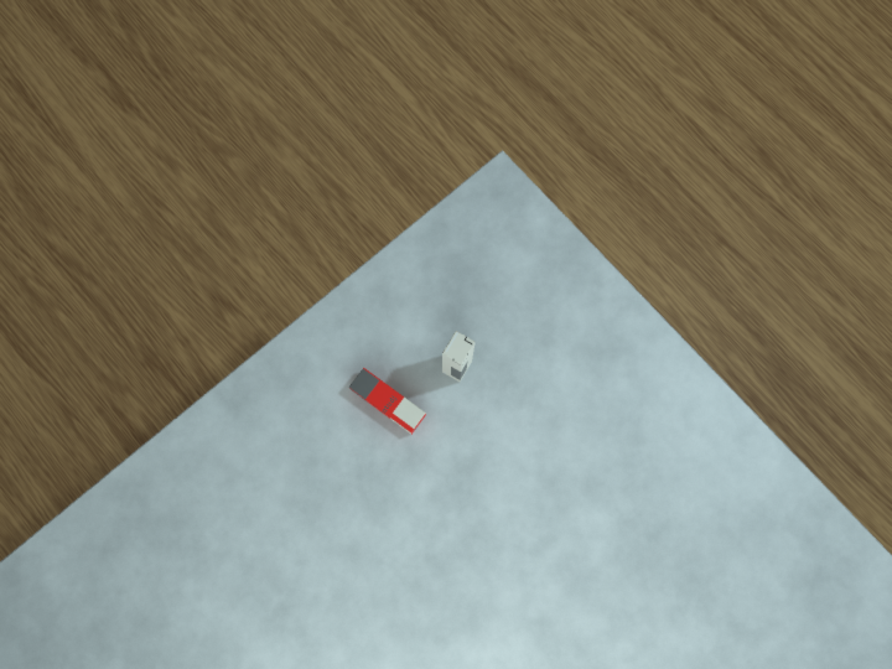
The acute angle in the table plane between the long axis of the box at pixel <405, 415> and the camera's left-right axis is 36°.
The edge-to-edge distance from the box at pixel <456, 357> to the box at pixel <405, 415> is 2.0 in.
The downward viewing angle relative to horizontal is 77°.
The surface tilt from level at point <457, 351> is 1°.
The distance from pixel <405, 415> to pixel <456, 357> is 4.5 in.
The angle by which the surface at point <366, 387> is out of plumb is 89°.
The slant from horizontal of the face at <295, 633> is 0°.
